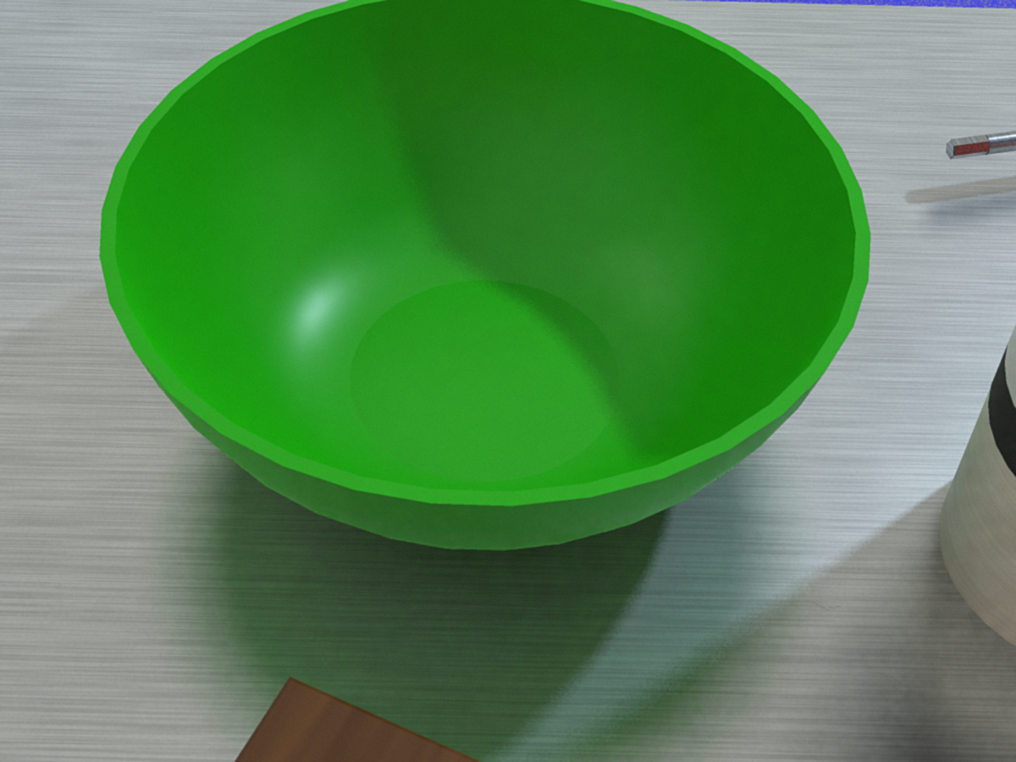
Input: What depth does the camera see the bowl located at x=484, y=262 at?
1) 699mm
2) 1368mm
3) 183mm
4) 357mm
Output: 4
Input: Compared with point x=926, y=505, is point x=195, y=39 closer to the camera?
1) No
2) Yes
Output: 1
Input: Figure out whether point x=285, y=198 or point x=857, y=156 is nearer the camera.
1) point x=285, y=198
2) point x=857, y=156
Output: 1
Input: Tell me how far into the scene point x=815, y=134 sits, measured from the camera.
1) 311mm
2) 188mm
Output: 1
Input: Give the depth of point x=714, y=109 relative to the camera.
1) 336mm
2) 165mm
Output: 1
